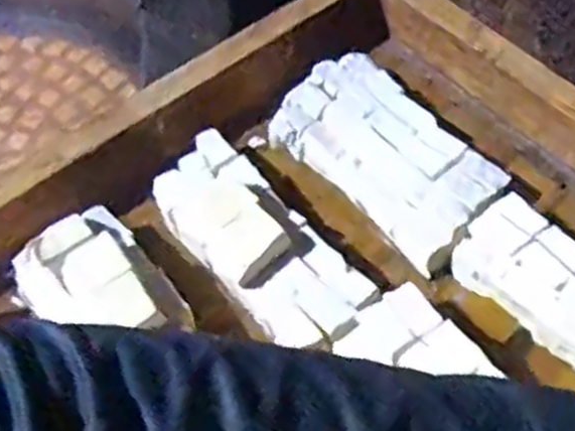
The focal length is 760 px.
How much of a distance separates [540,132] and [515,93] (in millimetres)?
33

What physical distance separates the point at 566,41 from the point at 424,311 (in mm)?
587

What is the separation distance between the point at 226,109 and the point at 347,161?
10.3cm

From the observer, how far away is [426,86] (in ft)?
1.94

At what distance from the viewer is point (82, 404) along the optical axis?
0.27 m

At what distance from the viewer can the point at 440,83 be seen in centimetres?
57.9

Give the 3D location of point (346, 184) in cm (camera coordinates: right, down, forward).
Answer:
(4.2, -2.2, 52.0)

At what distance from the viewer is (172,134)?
0.55 metres

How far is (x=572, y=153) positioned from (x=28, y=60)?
124.3cm

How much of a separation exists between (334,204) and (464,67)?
14.1 cm

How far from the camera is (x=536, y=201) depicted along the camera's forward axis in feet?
1.65

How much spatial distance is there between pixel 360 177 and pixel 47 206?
0.21 metres

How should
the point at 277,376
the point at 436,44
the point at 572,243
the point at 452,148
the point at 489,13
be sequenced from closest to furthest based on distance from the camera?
the point at 277,376 → the point at 572,243 → the point at 452,148 → the point at 436,44 → the point at 489,13

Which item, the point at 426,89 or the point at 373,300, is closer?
the point at 373,300

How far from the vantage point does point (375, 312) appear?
45.3 cm

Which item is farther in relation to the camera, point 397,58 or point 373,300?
point 397,58

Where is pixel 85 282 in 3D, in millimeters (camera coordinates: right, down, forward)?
(-117, 38, 474)

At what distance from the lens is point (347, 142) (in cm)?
53.1

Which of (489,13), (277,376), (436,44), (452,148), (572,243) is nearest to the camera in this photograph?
(277,376)

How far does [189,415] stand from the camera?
0.920 ft

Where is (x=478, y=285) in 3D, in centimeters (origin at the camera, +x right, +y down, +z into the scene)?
(11.9, 4.3, 46.4)

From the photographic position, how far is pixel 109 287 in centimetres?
47.0
